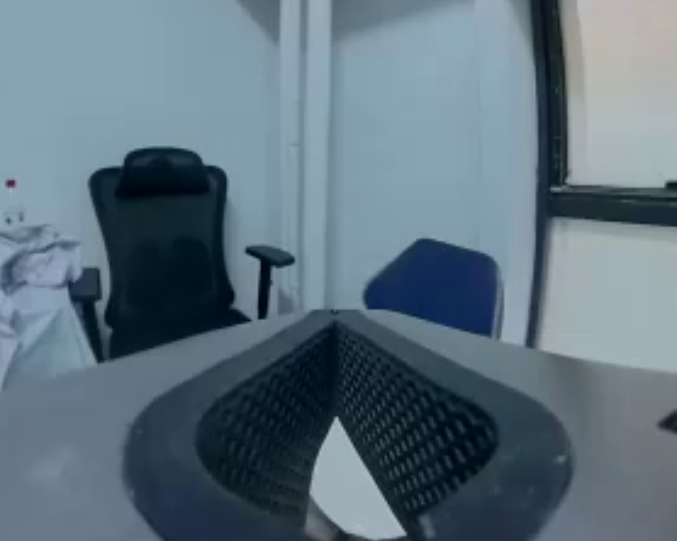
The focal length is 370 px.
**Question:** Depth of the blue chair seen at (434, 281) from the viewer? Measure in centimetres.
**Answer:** 100.9 cm

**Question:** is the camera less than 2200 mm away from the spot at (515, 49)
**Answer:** yes

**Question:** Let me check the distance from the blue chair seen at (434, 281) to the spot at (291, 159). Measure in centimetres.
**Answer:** 68.4 cm

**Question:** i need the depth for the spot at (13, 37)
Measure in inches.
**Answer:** 30.7 in

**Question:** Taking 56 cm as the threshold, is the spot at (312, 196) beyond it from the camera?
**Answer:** yes

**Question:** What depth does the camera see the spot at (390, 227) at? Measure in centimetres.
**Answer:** 133.6 cm

